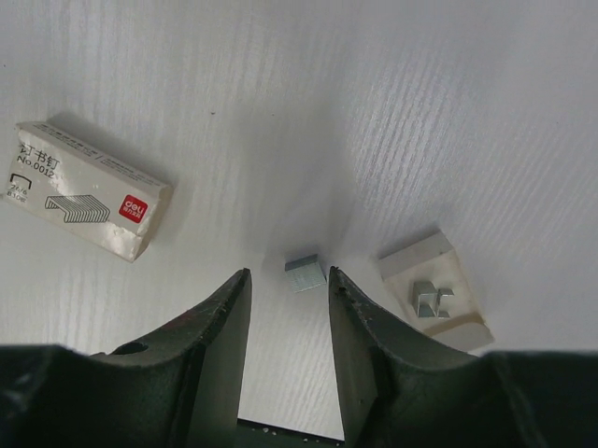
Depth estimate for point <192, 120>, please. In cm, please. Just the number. 13.6
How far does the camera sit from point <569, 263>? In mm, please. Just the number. 156
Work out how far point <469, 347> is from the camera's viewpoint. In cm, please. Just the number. 16.3
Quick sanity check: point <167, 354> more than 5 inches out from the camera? No
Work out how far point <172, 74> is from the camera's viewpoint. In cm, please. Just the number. 12.9
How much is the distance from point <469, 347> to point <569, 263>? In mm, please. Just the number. 56
